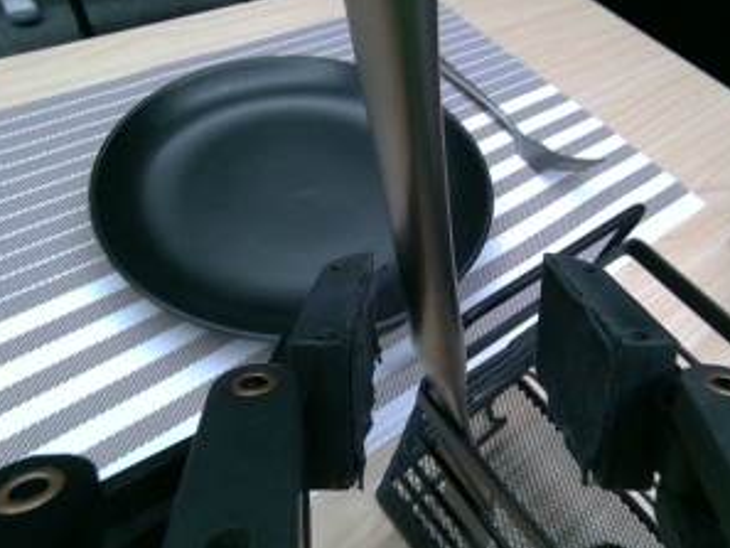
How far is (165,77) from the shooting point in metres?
0.378

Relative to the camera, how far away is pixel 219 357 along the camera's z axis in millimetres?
258

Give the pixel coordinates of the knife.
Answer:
[416,210]

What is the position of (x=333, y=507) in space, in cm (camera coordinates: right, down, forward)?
(-1.3, 9.6, 22.2)

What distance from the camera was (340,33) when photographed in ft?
1.397

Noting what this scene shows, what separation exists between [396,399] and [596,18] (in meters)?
0.426

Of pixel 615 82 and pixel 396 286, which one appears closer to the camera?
pixel 396 286

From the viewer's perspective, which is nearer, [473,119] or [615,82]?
[473,119]

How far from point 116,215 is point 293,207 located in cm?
8.8

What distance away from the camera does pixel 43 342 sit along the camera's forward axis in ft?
0.847

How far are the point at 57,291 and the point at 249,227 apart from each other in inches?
3.78

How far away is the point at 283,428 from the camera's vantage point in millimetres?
64

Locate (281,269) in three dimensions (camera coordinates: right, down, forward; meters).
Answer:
(-0.042, -0.002, 0.280)

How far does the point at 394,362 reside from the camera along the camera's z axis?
10.27 inches

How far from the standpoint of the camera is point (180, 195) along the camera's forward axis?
0.302m

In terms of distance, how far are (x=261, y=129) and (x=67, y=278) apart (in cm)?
13.7

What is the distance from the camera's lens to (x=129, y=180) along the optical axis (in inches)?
11.60

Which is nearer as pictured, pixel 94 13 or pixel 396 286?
pixel 396 286
